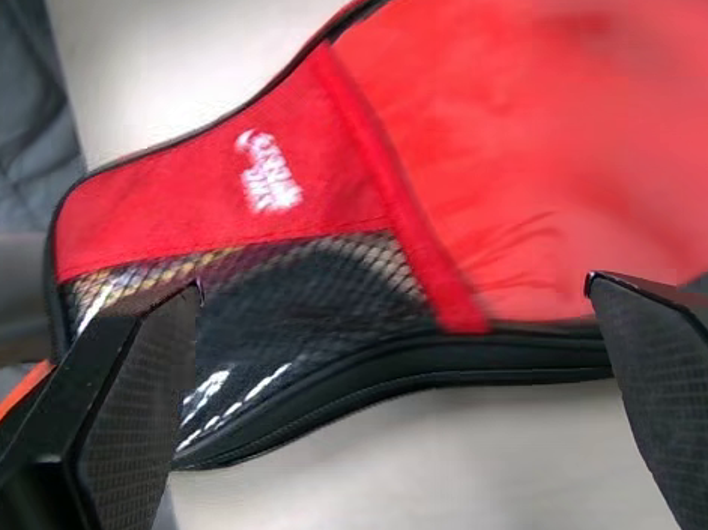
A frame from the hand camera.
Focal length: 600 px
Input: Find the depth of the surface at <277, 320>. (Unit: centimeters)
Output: 19.4 centimeters
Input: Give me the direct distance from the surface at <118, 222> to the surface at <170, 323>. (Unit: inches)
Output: 5.5 inches
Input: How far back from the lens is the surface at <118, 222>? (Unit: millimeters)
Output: 213 millimeters
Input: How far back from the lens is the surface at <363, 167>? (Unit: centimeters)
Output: 21.2 centimeters
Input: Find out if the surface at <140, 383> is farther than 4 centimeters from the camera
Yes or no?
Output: Yes
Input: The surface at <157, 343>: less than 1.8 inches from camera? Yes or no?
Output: No
